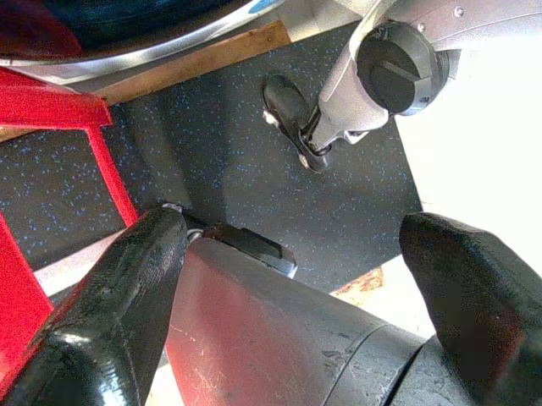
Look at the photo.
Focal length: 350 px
1. How far is the spot at pixel 314,167 from where the picture was taken, in inches? Round it. Answer in JSON.
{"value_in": 27}
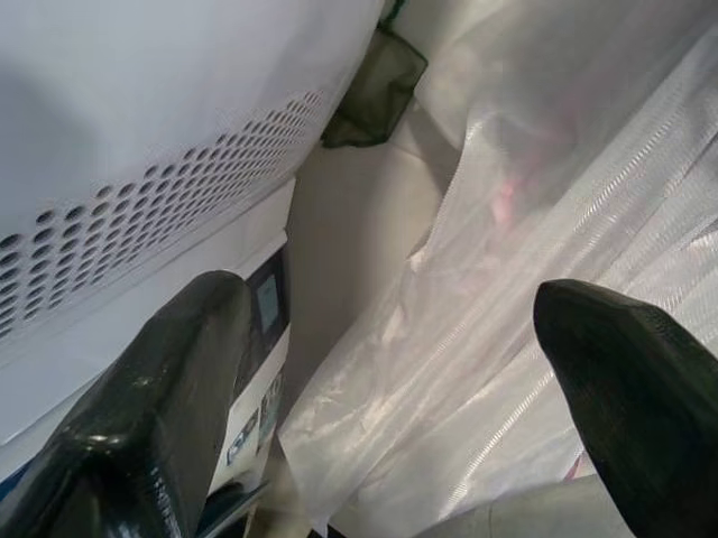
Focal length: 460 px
2. How far is the spot at pixel 389,296 from where the picture was taken, in inches? Round it. Answer in JSON.
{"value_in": 16}
